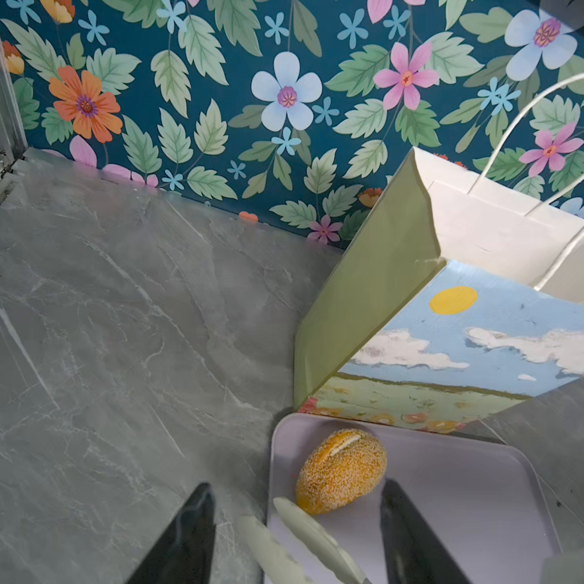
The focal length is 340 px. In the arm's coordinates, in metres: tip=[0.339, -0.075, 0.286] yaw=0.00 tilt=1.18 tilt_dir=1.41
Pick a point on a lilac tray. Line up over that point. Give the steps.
Lilac tray: pixel (464, 499)
Spot straight below the gripper: (183, 573)
Error right in the picture: about 0.323 m
Error up in the picture: about 0.071 m
Picture right, in the arm's axes = (cos(yaw), sin(yaw)) = (cos(0.00), sin(0.00)) = (1.000, 0.000)
Picture up, in the arm's axes = (-sin(yaw), cos(yaw)) = (0.000, 1.000)
Move = error right * picture right + error up * picture up = 0.323 * (1.000, 0.000) + 0.071 * (0.000, 1.000) = (0.323, 0.071) m
New position = tip + move = (0.339, -0.075) + (0.323, 0.071) = (0.662, -0.004) m
Length of the move = sqrt(0.323^2 + 0.071^2) = 0.331 m
Lined up before moving (within 0.02 m)? 0.331 >= 0.02, so no
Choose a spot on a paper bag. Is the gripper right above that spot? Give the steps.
Paper bag: pixel (464, 337)
Spot straight below the gripper: (183, 573)
Error right in the picture: about 0.158 m
Error up in the picture: about 0.125 m
Picture right, in the arm's axes = (cos(yaw), sin(yaw)) = (cos(0.00), sin(0.00)) = (1.000, 0.000)
Picture up, in the arm's axes = (-sin(yaw), cos(yaw)) = (0.000, 1.000)
Move = error right * picture right + error up * picture up = 0.158 * (1.000, 0.000) + 0.125 * (0.000, 1.000) = (0.158, 0.125) m
New position = tip + move = (0.339, -0.075) + (0.158, 0.125) = (0.497, 0.050) m
Length of the move = sqrt(0.158^2 + 0.125^2) = 0.201 m
Lined up (within 0.02 m)? 0.201 >= 0.02, so no
